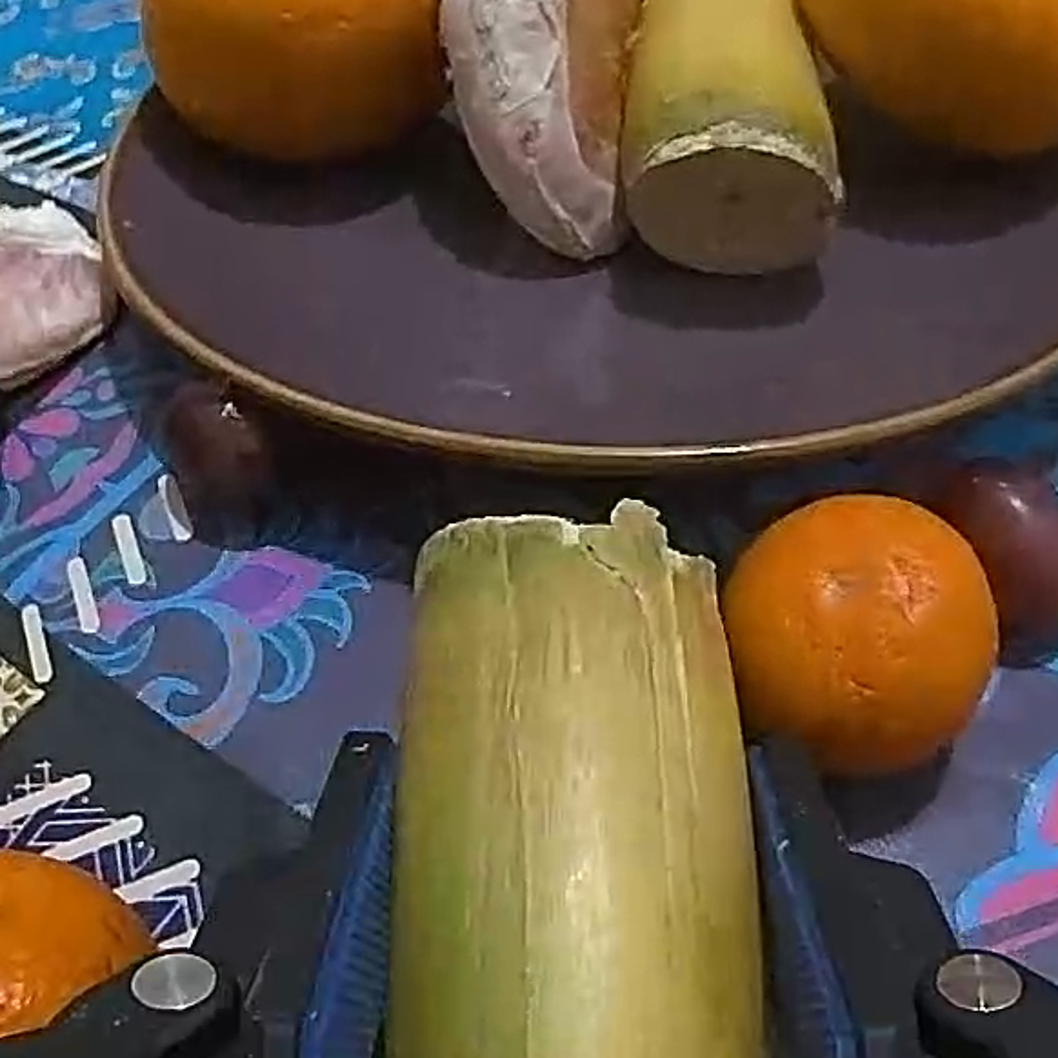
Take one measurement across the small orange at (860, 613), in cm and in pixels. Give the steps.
Physical size ≈ 3.2 cm
Edge pixels: (837, 497), (892, 772)
Apparent size = √((892 - 837)² + (772 - 497)²) = 280 px
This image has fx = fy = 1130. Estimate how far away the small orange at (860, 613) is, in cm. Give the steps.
Distance from the camera = focal length × physical size / apparent size = 1130 × 3.2 / 280 = 12.9 cm
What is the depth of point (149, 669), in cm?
14.5
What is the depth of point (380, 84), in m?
0.187
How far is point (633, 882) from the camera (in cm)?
9.4
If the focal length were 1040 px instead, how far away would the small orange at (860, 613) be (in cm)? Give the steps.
Distance from the camera = focal length × physical size / apparent size = 1040 × 3.2 / 280 = 11.9 cm
